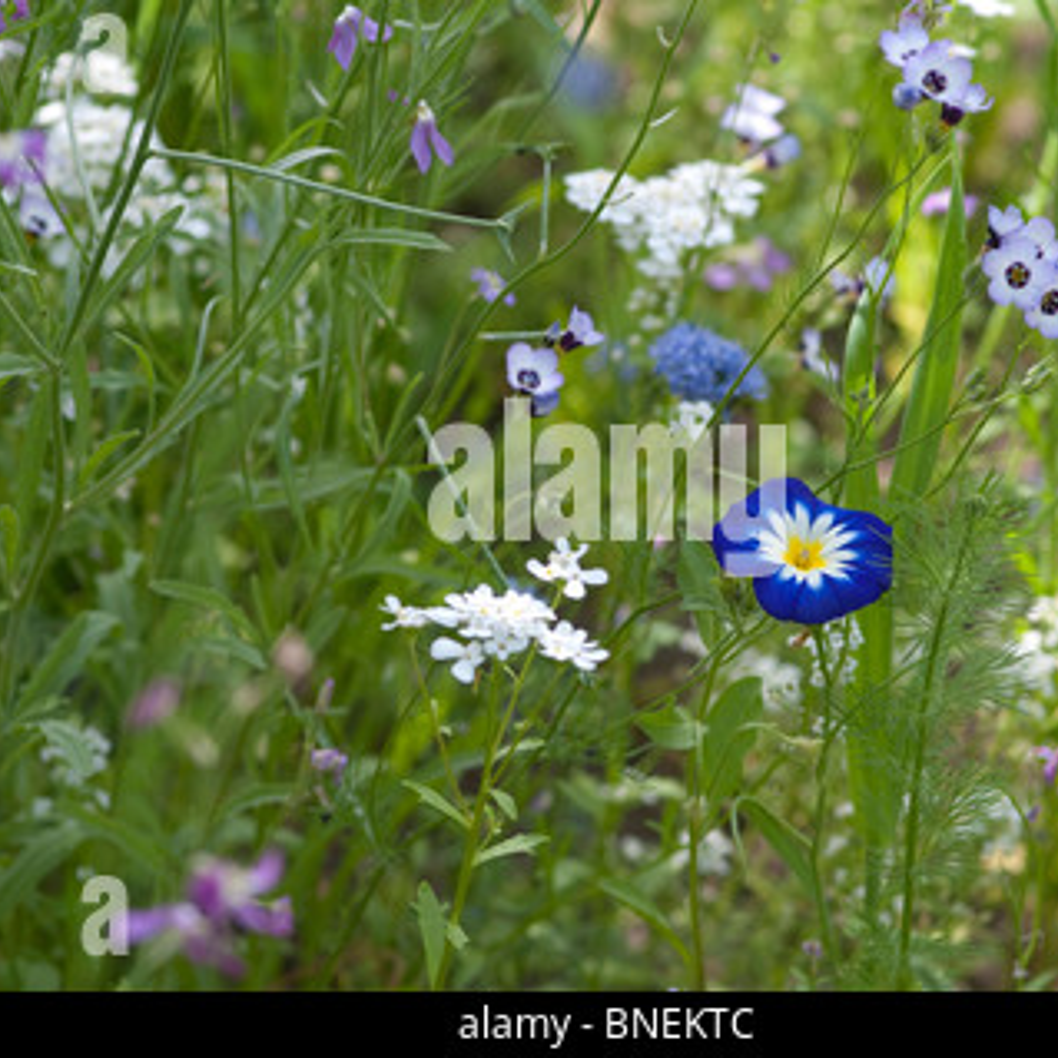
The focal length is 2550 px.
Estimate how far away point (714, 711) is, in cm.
64.7
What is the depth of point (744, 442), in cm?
70.8
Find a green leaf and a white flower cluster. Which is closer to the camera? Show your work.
Green leaf: pixel (933, 359), depth ≈ 65.8 cm
White flower cluster: pixel (509, 621), depth ≈ 57.8 cm
Depths: 57.8 < 65.8
Closer to the camera: white flower cluster
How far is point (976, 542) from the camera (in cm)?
61.8
